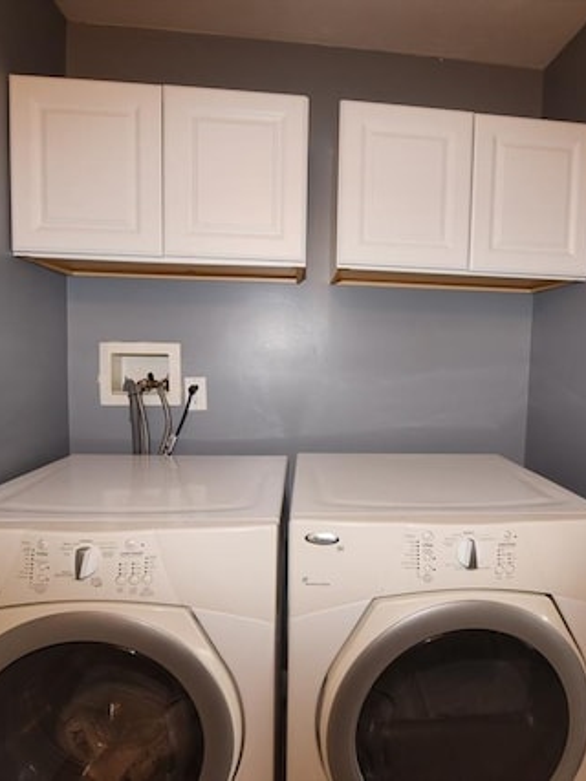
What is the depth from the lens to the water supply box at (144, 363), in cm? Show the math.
Opposite edges: (98, 374), (182, 374)
Real span across the view ≈ 31.7 cm
Apparent span = 182 - 98 = 84 px
Focal length ≈ 440 px
Depth = focal length · real span / apparent span = 440 · 31.7 / 84 = 166.0 cm
